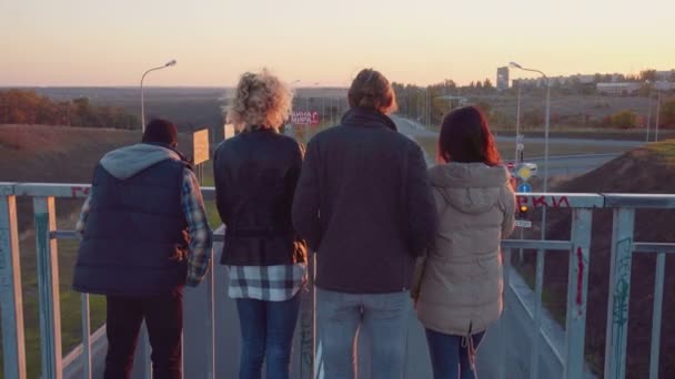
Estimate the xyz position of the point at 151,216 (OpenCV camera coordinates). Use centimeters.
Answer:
(-82, 12, 295)

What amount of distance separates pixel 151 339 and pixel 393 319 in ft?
3.81

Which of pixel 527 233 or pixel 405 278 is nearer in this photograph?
pixel 405 278

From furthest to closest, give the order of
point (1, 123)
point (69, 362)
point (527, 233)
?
point (1, 123) > point (527, 233) > point (69, 362)

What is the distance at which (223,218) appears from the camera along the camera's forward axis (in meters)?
3.07

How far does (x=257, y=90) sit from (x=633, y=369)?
41.9ft

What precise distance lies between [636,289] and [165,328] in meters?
14.9

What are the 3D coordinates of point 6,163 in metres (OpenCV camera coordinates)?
(-21.15, -1.66, 42.47)

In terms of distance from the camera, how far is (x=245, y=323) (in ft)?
10.3

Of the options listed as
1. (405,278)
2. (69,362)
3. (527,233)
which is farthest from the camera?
(527,233)

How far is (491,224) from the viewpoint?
2852 mm

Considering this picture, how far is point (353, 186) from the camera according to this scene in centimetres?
271

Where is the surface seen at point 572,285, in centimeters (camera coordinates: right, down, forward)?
(111, 45, 315)

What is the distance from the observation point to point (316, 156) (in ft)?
8.96

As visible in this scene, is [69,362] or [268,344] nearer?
[268,344]

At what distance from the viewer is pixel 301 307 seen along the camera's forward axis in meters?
3.31

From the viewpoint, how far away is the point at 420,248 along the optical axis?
2764mm

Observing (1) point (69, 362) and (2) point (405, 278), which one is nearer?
(2) point (405, 278)

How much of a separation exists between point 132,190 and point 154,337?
28.3 inches

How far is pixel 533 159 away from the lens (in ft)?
179

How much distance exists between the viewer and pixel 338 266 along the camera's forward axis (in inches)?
109

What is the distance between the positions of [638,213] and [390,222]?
18.2 m

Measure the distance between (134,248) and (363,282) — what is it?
40.4 inches
